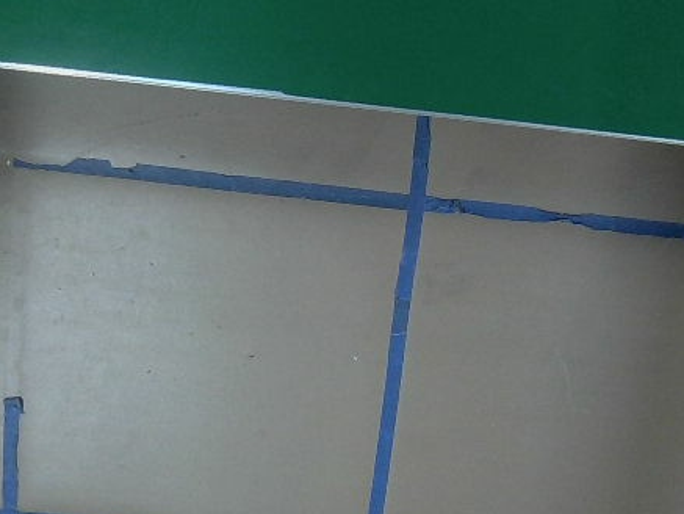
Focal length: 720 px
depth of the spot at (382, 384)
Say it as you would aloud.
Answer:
forty-seven centimetres
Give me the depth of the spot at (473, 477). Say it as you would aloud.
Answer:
forty-eight centimetres
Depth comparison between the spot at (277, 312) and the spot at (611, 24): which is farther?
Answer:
the spot at (277, 312)
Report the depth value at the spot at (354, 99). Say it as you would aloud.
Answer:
thirty-eight centimetres
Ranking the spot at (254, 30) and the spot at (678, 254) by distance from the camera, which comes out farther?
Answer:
the spot at (678, 254)
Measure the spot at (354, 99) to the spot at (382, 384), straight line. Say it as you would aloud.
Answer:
nineteen centimetres
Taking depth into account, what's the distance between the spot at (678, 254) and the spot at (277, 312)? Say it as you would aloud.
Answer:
twenty-six centimetres
